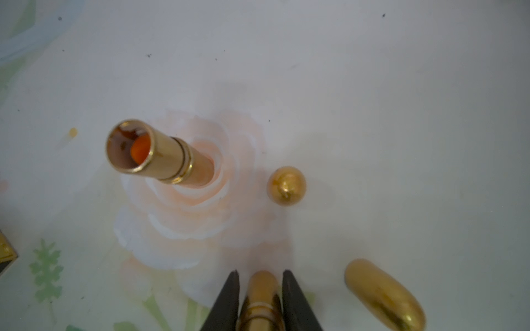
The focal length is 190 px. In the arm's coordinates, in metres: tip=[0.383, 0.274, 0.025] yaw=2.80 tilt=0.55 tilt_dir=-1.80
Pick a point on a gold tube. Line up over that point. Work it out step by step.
Gold tube: pixel (174, 163)
Where the gripper would land: (261, 278)
Offset right in the picture ≈ -0.032 m
Offset up in the picture ≈ 0.051 m
Picture right, in the arm's axes = (cos(yaw), sin(yaw)) = (cos(2.80), sin(2.80)) = (-0.942, 0.335)
Picture up, in the arm's axes = (-sin(yaw), cos(yaw)) = (-0.335, -0.942)
Move = offset right × picture right + offset up × picture up = -0.032 × (-0.942, 0.335) + 0.051 × (-0.335, -0.942) = (0.013, -0.059) m
New position = tip + move = (0.383, 0.274) + (0.013, -0.059) = (0.396, 0.215) m
Length of the move = √(0.013² + (-0.059)²) = 0.060 m
Lined up before moving (within 0.02 m)? 0.060 ≥ 0.02, so no
